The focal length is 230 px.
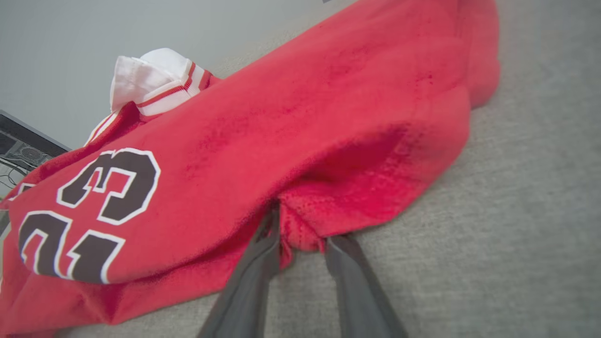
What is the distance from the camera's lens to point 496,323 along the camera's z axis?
0.058m

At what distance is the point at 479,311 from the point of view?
0.061 m

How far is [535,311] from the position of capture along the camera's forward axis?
55 mm

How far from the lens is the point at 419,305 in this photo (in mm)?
67

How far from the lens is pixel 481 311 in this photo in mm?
60

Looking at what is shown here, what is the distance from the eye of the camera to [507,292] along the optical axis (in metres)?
0.059

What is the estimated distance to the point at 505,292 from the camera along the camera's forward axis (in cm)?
6.0
